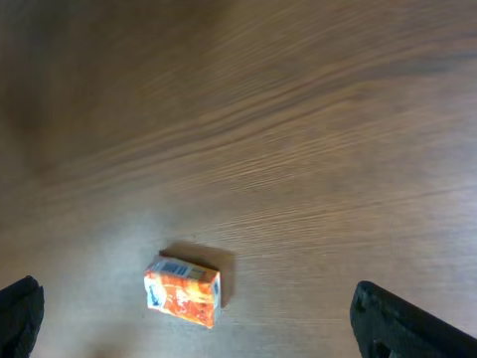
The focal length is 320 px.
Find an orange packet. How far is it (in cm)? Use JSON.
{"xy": [182, 283], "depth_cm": 29.9}
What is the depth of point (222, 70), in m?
0.235
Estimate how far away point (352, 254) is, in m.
0.242
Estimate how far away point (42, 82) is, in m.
0.322
